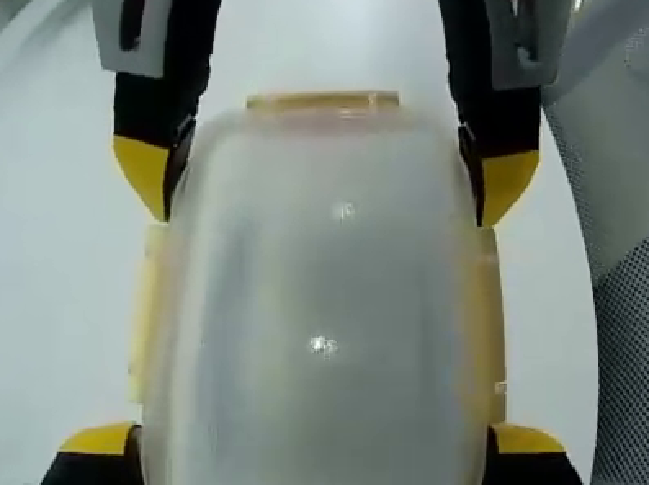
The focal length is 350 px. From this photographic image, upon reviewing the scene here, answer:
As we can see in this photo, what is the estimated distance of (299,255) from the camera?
0.508 feet

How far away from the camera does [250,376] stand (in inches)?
5.28

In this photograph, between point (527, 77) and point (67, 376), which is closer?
point (527, 77)

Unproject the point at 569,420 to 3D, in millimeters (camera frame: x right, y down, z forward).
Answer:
(138, 96, 138)

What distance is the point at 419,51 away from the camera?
0.249 m

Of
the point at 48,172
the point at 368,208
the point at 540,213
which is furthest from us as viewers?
the point at 48,172

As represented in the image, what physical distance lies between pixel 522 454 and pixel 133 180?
15.2 centimetres

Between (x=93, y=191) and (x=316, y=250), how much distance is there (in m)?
0.185

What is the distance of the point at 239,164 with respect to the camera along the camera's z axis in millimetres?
174

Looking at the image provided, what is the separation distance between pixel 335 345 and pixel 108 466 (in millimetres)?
98

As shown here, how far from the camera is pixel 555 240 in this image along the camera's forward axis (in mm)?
179

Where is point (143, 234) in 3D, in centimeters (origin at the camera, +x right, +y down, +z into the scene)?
(-11.5, -0.7, 19.8)

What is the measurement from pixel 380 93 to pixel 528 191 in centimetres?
11.7

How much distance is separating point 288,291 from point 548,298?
14.5 cm

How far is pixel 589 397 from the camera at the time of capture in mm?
141

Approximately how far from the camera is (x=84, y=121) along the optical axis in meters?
0.253

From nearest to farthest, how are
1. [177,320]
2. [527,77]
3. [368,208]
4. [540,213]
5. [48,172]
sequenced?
[527,77]
[177,320]
[368,208]
[540,213]
[48,172]

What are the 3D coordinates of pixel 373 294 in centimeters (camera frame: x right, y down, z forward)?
(2.1, 2.2, 14.6)

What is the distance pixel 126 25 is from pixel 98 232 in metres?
0.178

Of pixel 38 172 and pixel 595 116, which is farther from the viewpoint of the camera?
pixel 38 172

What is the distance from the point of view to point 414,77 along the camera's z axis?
0.236 meters

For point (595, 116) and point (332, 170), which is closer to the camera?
point (332, 170)

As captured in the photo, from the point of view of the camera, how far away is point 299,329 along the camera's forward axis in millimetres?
142
